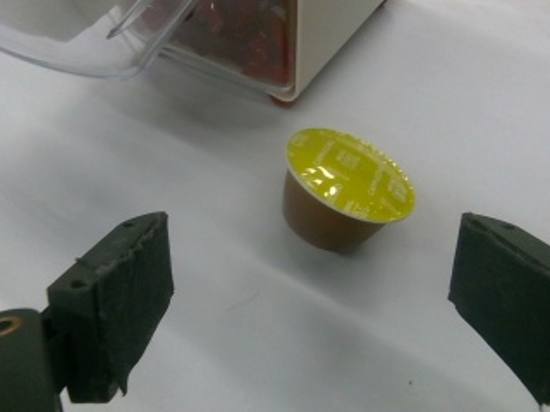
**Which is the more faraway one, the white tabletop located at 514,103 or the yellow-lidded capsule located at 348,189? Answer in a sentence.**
Between the yellow-lidded capsule located at 348,189 and the white tabletop located at 514,103, the one that lies farther from the camera is the white tabletop.

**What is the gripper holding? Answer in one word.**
Nothing

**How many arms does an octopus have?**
Eight arms

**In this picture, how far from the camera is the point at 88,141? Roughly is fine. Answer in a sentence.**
Along the camera's viewing axis, the point at 88,141 is 20 cm out.

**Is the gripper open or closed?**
The gripper is open.

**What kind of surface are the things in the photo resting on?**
They are resting on a plain white surface.

